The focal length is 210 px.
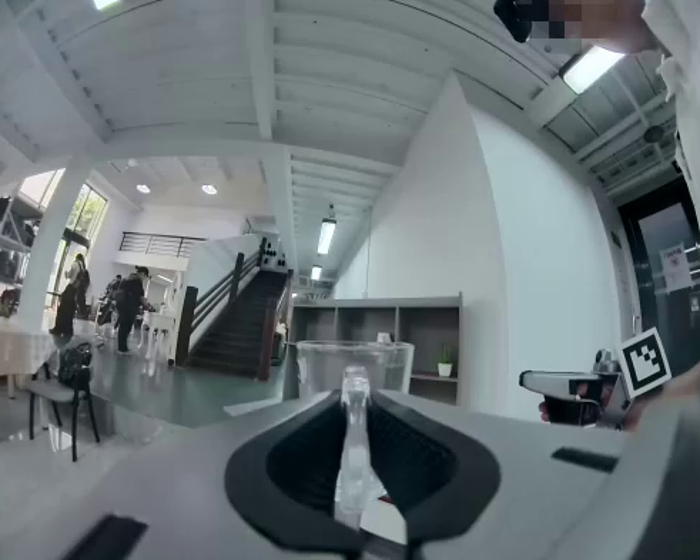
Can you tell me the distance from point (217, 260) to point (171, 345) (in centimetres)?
196.6

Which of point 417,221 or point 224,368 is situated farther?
point 224,368

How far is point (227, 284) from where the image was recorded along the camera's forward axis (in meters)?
4.708

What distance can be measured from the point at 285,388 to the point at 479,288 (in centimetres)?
112.3

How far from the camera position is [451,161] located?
3.725 feet

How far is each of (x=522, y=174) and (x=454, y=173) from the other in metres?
0.381

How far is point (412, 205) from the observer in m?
1.635

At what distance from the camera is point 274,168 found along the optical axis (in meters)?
2.029

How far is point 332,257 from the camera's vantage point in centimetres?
502.5

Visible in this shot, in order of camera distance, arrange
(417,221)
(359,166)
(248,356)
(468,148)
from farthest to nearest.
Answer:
(248,356) → (359,166) → (417,221) → (468,148)

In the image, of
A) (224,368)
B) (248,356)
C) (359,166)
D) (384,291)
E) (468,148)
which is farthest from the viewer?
(248,356)

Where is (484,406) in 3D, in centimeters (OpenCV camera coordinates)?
(52.1, 49.2, 67.7)

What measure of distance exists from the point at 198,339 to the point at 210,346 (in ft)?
0.873

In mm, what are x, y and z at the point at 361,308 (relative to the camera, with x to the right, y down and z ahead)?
(55, 138, 1034)

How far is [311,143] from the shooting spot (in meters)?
1.778

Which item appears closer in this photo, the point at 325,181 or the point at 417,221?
the point at 417,221

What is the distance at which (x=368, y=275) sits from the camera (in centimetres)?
269.7

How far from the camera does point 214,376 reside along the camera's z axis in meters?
2.765

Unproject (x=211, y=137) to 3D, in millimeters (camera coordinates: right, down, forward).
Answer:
(-1268, -1319, 1596)

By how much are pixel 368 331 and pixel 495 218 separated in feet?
2.572

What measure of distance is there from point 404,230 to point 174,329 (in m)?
3.696

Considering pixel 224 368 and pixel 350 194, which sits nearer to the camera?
pixel 350 194

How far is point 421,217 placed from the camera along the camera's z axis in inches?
58.06
